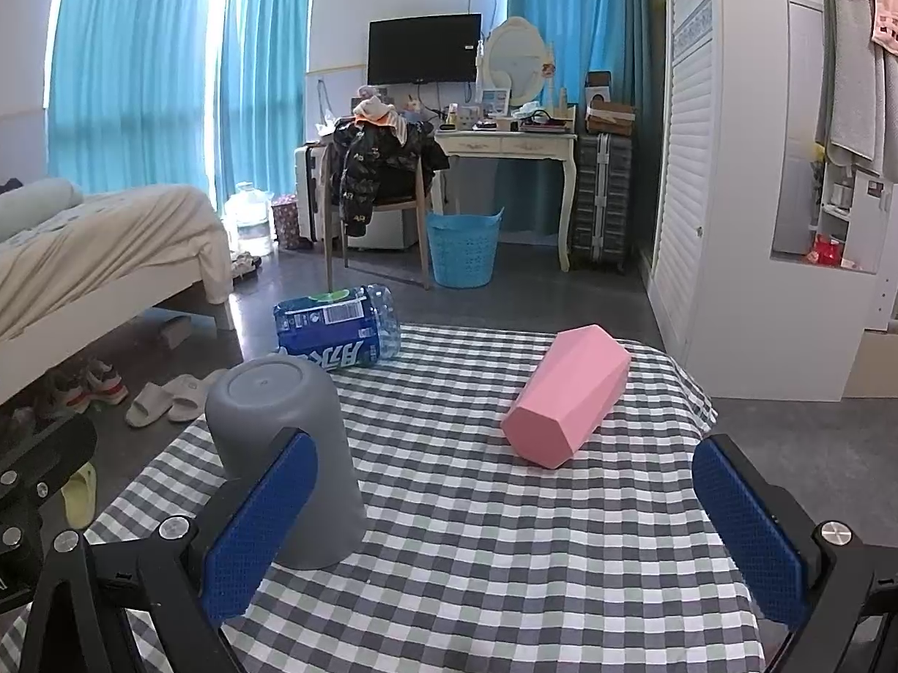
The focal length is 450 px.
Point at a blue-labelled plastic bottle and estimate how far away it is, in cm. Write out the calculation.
Position in the image: (342, 328)
Opposite edges: (331, 292), (344, 367)
Apparent size = √((344 − 331)² + (367 − 292)²) = 76 px
Actual size ≈ 6.7 cm
Depth = focal length × actual size ÷ apparent size = 450 × 6.7 ÷ 76 = 39.7 cm
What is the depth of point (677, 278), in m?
1.423
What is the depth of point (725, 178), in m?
1.016
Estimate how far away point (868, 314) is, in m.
1.080
